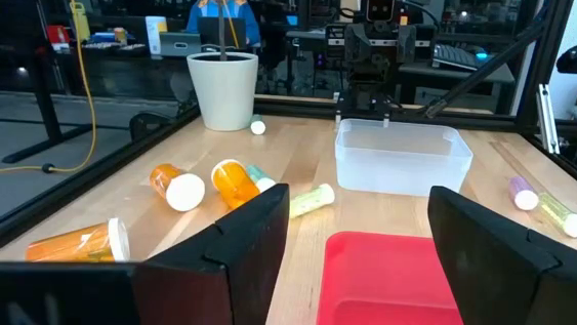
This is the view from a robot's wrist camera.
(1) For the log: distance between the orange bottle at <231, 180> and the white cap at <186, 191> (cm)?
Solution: About 5.4 centimetres
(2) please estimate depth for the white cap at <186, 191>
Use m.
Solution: About 0.400 metres
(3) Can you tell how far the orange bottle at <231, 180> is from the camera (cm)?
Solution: About 41.7 centimetres
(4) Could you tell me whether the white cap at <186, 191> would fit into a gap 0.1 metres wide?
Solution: Yes
